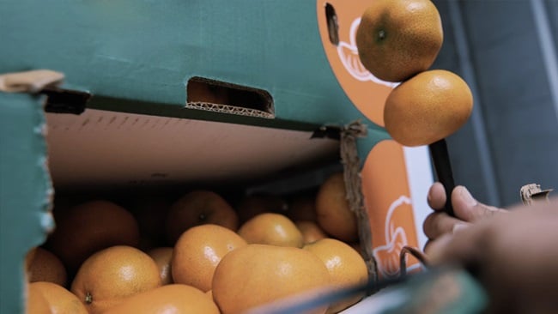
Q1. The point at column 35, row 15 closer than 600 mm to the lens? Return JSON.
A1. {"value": true}

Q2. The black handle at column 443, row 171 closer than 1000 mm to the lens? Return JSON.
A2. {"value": true}

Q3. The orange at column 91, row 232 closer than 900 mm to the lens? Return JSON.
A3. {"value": true}

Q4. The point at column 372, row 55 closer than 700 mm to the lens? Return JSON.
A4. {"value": true}

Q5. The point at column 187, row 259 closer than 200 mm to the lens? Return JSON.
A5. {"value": false}

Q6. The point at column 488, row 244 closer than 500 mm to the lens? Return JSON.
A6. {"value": true}

